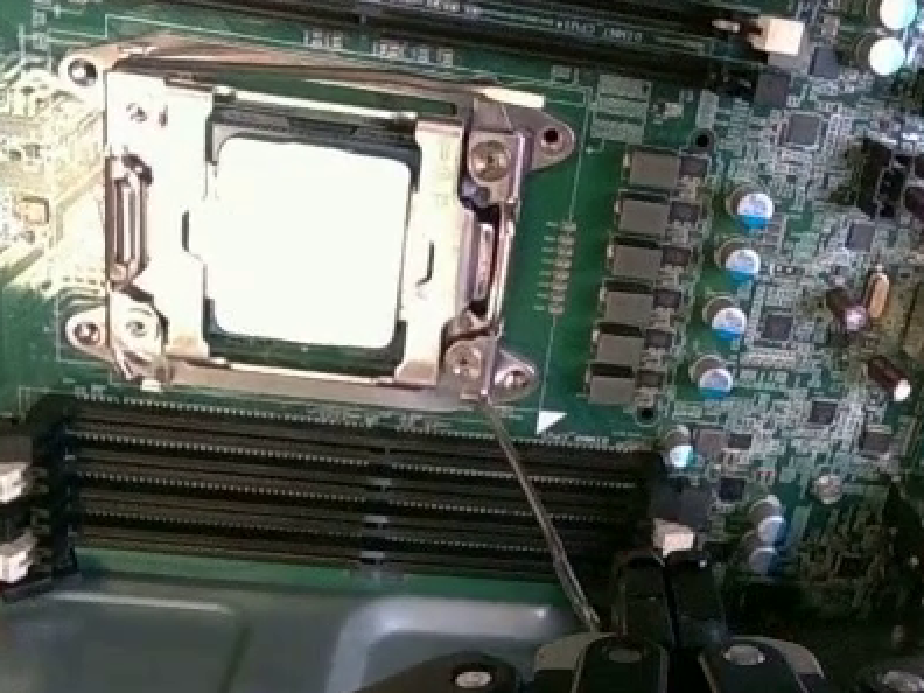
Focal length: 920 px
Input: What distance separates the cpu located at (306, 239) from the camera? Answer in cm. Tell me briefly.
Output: It's roughly 18.8 centimeters from the lens.
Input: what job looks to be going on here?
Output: The gripper seems to be working the metal lever on a CPU socket.
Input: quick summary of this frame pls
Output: A green motherboard with a metal-framed CPU socket, black memory slots and capacitors, with a dark gripper at the bottom edge next to a thin metal lever.
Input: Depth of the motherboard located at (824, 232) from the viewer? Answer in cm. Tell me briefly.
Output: Somewhere near 20.8 centimeters.
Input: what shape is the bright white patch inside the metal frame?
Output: It's roughly square with rounded corners.
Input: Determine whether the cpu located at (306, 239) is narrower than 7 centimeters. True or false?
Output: true
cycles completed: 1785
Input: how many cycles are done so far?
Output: 1785 cycles
